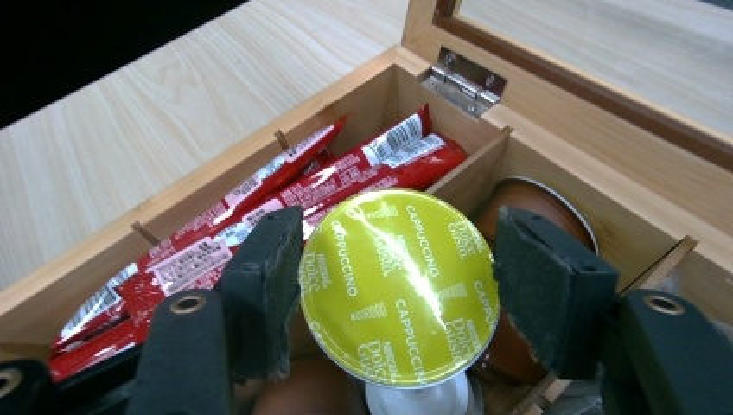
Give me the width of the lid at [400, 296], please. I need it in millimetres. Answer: 45 mm.
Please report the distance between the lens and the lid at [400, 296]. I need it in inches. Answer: 3.3 in.
